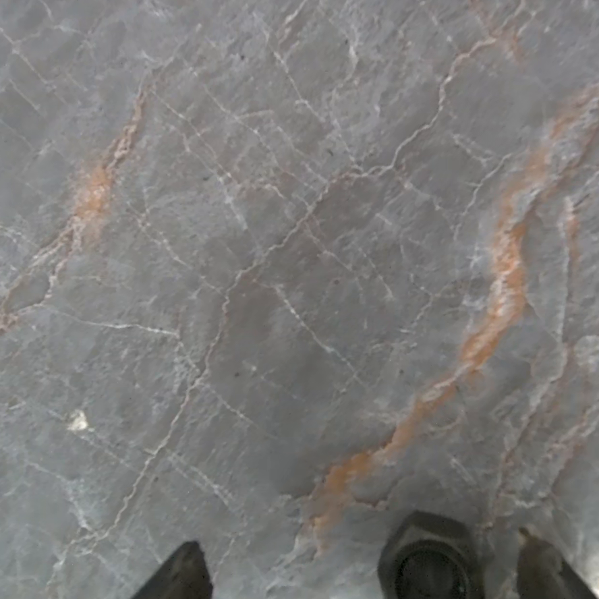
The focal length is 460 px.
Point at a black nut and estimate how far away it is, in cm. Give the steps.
Position in the image: (432, 575)
Endpoints: (382, 590), (478, 563)
Size in the image = √((478 - 382)² + (590 - 563)²) = 100 px
Actual size ≈ 2.1 cm
Depth = focal length × actual size / size in the image = 460 × 2.1 / 100 = 9.7 cm
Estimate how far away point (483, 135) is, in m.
0.109
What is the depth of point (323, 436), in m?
0.113
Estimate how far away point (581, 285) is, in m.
0.104
